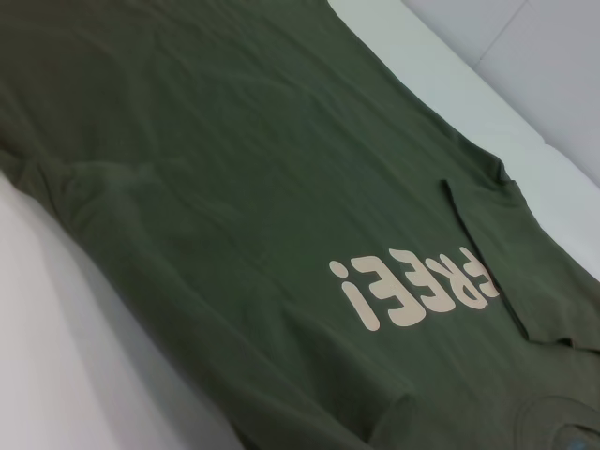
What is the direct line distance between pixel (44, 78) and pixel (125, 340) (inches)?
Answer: 7.1 in
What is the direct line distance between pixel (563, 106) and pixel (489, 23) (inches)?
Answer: 7.9 in
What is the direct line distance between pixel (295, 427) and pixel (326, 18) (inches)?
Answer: 24.0 in
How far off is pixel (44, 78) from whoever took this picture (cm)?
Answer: 33.1 cm
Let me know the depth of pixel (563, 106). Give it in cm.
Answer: 90.1 cm
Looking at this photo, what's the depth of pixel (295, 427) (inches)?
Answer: 8.8 in
